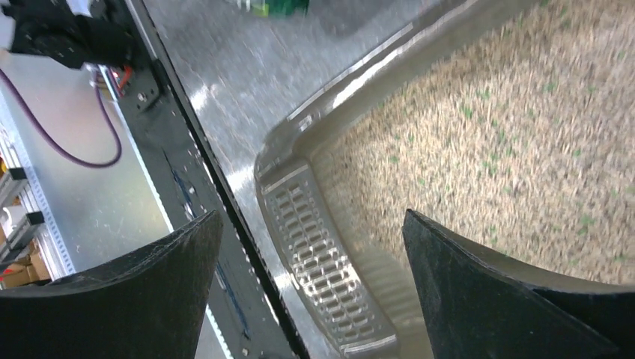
Query: Depth of the spot at [77, 64] from the viewer? I need it in mm. Answer in JSON.
Result: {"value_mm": 414}
Query: Give me the depth of the spot at [62, 129]. I need it in mm. Answer in JSON.
Result: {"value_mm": 610}
Query: From the camera, how far is the spot at [487, 89]? I need it in mm. Answer in JSON.
Result: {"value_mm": 269}
Query: What's the depth to the spot at [469, 86]? I need it in mm. Answer in JSON.
Result: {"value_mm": 276}
Query: Tell which is farther away: the spot at [499, 98] or the spot at [195, 189]. Answer in JSON.
Result: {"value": "spot at [195, 189]"}
